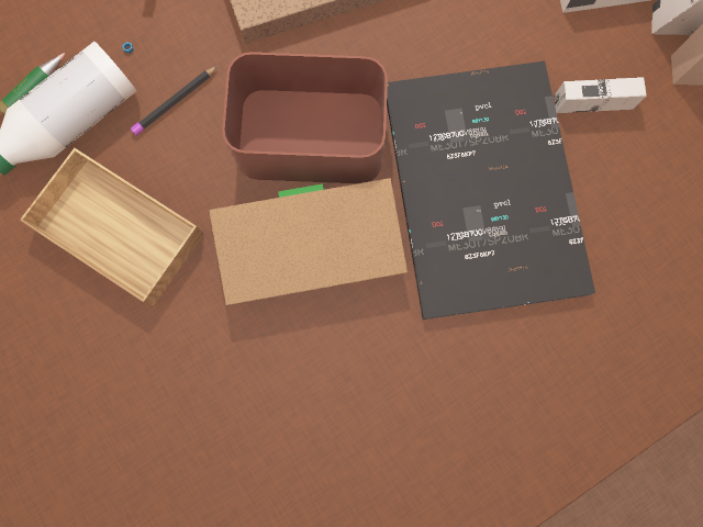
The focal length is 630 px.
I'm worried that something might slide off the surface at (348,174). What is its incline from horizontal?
90 deg

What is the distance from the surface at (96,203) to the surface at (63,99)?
10 cm

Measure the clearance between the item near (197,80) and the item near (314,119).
4 cm

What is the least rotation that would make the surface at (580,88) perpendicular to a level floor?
90 deg

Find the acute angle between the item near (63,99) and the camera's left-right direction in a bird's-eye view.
42 deg

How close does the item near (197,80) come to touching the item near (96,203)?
5 cm

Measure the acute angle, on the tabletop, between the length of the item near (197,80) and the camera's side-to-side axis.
41 deg

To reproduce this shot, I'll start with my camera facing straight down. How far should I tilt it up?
10 deg

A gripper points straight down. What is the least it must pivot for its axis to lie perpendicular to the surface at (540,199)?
0 deg

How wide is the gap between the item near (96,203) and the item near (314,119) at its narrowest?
7 cm

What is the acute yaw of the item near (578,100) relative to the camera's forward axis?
87 deg

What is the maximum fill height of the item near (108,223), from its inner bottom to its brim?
3 cm

